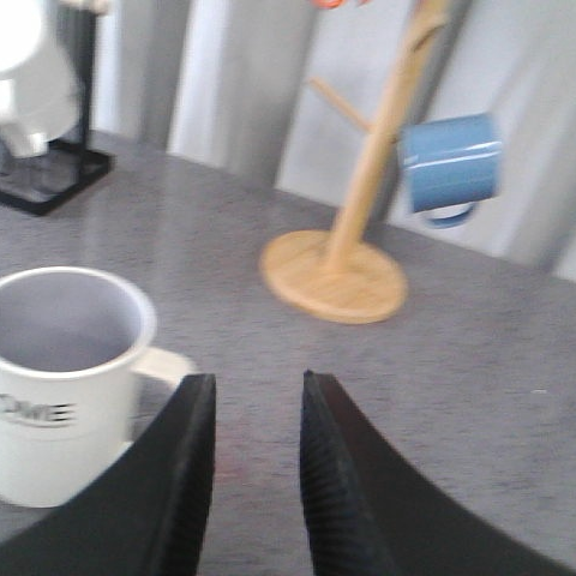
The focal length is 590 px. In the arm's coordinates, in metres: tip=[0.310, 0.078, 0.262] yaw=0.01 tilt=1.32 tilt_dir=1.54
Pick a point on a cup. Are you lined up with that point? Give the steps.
Cup: at (59, 378)
Spot straight below the gripper: below the picture
Error right in the picture ≈ -0.074 m
Error up in the picture ≈ 0.104 m
Picture right, in the arm's axes = (cos(yaw), sin(yaw)) = (cos(0.01), sin(0.01)) = (1.000, 0.010)
Picture up, in the arm's axes = (-sin(yaw), cos(yaw)) = (-0.010, 1.000)
Move = error right × picture right + error up × picture up = -0.074 × (1.000, 0.010) + 0.104 × (-0.010, 1.000) = (-0.075, 0.103) m
Goal = tip + move = (0.310, 0.078) + (-0.075, 0.103) = (0.235, 0.181) m
Length of the move = √((-0.075)² + 0.103²) = 0.127 m
Lined up (within 0.02 m)? 0.127 ≥ 0.02, so no
